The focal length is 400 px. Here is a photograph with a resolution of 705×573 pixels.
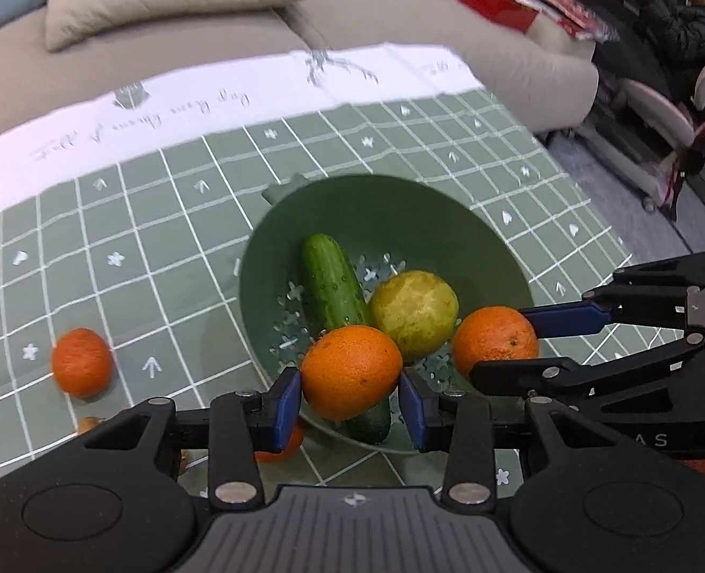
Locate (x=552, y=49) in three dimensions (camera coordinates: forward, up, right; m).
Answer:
(0.895, 0.685, 0.580)

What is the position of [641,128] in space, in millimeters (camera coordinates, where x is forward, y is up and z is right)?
(1460, 777, 1429)

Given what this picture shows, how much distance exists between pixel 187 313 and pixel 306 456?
0.450ft

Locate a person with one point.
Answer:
[694, 17]

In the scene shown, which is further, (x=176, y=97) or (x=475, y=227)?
(x=176, y=97)

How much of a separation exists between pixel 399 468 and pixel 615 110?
2.232 m

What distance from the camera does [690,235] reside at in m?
1.338

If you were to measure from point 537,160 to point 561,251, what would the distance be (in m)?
0.161

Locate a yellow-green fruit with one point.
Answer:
[414, 313]

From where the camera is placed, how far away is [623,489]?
0.169ft

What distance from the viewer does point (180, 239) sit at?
0.314m

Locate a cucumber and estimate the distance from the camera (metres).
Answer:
(331,284), 0.264 metres

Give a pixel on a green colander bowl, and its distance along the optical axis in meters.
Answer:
(390, 193), 0.299 meters

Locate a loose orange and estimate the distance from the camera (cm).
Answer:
(82, 362), 21.0 cm

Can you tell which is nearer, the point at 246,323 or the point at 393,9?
the point at 246,323

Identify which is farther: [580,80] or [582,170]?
[582,170]

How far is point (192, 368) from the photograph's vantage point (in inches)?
10.39

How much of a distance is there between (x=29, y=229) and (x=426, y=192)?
0.363 m

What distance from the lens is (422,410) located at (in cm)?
10.8

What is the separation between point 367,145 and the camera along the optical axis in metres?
0.425

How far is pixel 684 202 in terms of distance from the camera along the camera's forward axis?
1.476 metres

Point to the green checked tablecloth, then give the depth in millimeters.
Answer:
[166,225], 317 millimeters

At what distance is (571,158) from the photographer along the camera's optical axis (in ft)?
4.325
